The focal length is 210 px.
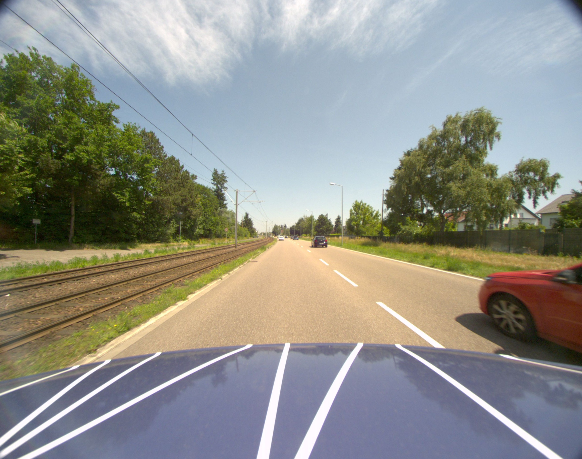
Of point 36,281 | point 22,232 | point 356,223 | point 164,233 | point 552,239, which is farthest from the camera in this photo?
point 356,223

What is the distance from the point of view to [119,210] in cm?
2794

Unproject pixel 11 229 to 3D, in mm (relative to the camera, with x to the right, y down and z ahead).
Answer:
(-26014, 75, 19656)

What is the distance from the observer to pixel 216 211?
56977 mm

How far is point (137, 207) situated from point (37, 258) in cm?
1214

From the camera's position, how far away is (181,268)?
10.8 metres

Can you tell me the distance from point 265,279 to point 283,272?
5.21ft

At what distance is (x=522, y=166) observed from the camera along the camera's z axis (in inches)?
845

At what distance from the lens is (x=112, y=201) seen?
2364cm

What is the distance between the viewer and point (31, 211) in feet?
68.6

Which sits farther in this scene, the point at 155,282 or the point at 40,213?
the point at 40,213

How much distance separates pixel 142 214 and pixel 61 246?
8.78m

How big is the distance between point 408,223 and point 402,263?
2760 cm

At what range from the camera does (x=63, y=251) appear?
1929 cm

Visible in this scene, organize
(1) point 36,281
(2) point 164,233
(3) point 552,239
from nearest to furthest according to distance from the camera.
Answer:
(1) point 36,281 → (3) point 552,239 → (2) point 164,233

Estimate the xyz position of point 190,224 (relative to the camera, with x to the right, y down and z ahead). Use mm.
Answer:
(-17351, -778, 36813)

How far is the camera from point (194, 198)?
34397 mm

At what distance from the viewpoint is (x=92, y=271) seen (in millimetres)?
9535

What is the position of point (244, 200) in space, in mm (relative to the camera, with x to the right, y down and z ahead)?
(-5795, -3540, 26919)

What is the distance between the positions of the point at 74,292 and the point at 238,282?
4.84m

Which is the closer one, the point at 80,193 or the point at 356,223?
the point at 80,193

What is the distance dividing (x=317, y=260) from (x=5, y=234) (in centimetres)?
2883

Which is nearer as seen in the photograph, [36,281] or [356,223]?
[36,281]
